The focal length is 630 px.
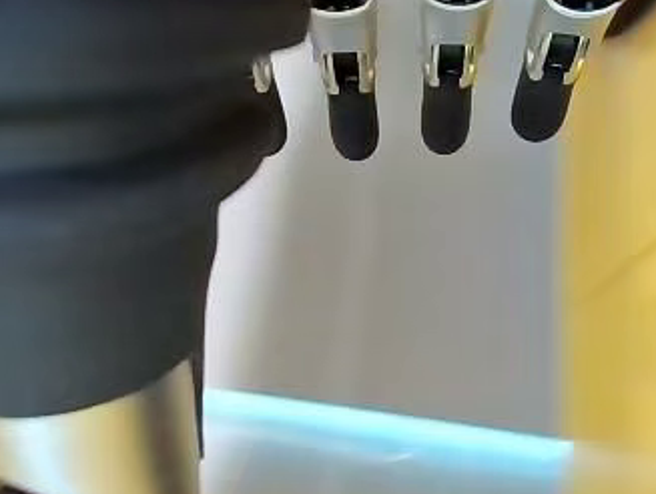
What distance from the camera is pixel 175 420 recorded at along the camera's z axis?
0.09 m

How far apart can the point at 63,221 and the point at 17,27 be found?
0.056 ft

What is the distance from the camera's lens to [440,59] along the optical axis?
0.18 metres

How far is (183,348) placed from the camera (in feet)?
0.27

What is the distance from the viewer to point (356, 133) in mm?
202

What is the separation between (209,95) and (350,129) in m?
0.14

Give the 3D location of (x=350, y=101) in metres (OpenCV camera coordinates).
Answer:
(0.007, -0.043, 0.189)

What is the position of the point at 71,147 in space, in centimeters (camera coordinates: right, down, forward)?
(-2.2, -0.8, 5.8)

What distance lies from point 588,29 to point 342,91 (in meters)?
0.07

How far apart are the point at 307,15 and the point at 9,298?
4.1 centimetres

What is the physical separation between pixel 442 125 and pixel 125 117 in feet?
0.51

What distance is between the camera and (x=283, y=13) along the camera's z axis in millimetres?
63

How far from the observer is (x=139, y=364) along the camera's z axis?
78 mm

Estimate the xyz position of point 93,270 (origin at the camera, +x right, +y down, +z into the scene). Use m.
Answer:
(-0.023, 0.002, 0.067)

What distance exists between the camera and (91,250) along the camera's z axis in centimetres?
6.4

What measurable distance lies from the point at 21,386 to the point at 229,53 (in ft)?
0.14

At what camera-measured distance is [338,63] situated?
17.3 cm

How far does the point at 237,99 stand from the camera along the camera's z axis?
66 millimetres
